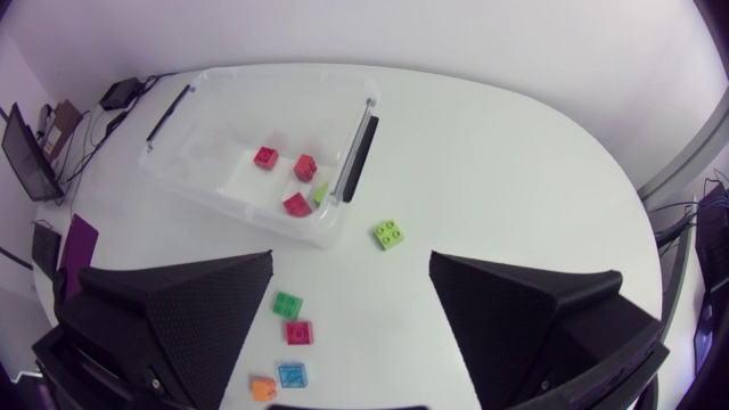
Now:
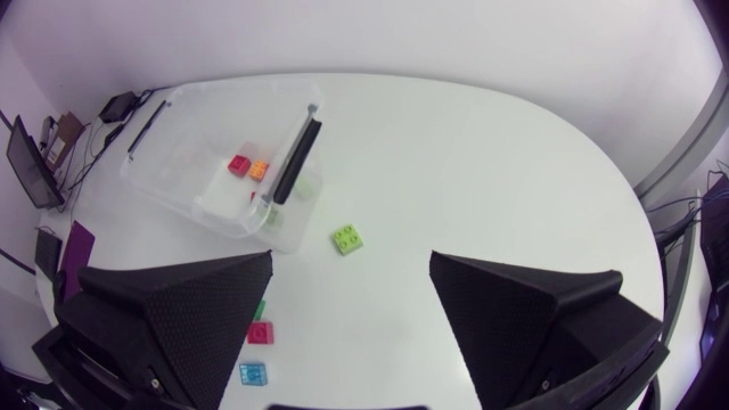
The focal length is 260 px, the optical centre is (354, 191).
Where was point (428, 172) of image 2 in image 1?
[460, 169]
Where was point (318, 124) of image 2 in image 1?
[376, 120]
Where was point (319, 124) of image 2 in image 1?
[376, 120]
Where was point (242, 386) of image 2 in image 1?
[282, 389]
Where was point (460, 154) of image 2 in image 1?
[488, 152]
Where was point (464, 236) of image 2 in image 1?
[495, 231]
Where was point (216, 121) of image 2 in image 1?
[245, 109]
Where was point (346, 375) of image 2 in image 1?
[390, 369]
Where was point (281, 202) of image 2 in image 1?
[348, 200]
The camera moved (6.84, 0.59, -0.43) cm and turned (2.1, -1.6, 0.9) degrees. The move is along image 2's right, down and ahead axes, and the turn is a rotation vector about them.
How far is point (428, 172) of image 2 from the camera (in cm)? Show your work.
Match in image 1: (460, 169)
Lens distortion: too large to triangulate
Depth ≈ 41.1 cm
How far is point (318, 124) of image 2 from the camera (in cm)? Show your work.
Match in image 1: (376, 120)
Lens distortion: small
Without the rotation = (376, 120) rotated by (-2.1, 1.6, -0.9) degrees = (382, 130)
Disparity in x = 382 − 318 = 64 px
Pixels from centre = 382 − 354 = 28 px
Depth = (focal length × move right − pixels from centre × move ahead) ÷ disparity = (260 × 6.84 − 28 × (-0.43)) ÷ 64 = (1778.4 − (-12.04)) ÷ 64 = 1790.44 ÷ 64 = 28.0 cm
